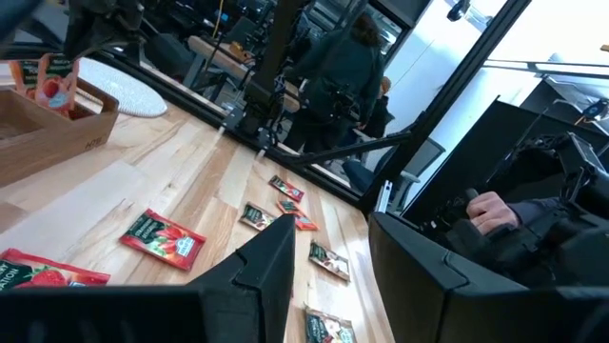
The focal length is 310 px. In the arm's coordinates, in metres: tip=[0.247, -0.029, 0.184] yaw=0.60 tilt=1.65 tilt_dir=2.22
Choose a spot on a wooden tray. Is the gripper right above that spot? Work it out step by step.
Wooden tray: pixel (45, 138)
Going straight down, the gripper lands: below the image
Gap right in the image ≈ -0.224 m
Gap up in the image ≈ 0.195 m
Image right, in the arm's axes = (cos(yaw), sin(yaw)) = (cos(0.60), sin(0.60)) = (0.825, 0.565)
Image up, in the arm's axes = (-sin(yaw), cos(yaw)) = (-0.565, 0.825)
Move = gap right × image right + gap up × image up = -0.224 × (0.825, 0.565) + 0.195 × (-0.565, 0.825) = (-0.295, 0.034) m
New position = tip + move = (0.247, -0.029) + (-0.295, 0.034) = (-0.048, 0.005) m
Length of the move = √((-0.295)² + 0.034²) = 0.297 m
Lined up (within 0.02 m)? 0.297 ≥ 0.02, so no
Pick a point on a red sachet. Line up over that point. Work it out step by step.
Red sachet: pixel (157, 236)
Going straight down, the gripper lands: below the image
Gap right in the image ≈ -0.086 m
Gap up in the image ≈ 0.200 m
Image right, in the arm's axes = (cos(yaw), sin(yaw)) = (cos(0.60), sin(0.60)) = (0.825, 0.565)
Image up, in the arm's axes = (-sin(yaw), cos(yaw)) = (-0.565, 0.825)
Move = gap right × image right + gap up × image up = -0.086 × (0.825, 0.565) + 0.200 × (-0.565, 0.825) = (-0.184, 0.116) m
New position = tip + move = (0.247, -0.029) + (-0.184, 0.116) = (0.063, 0.087) m
Length of the move = √((-0.184)² + 0.116²) = 0.218 m
Lined up to begin with (within 0.02 m)? 0.218 ≥ 0.02, so no
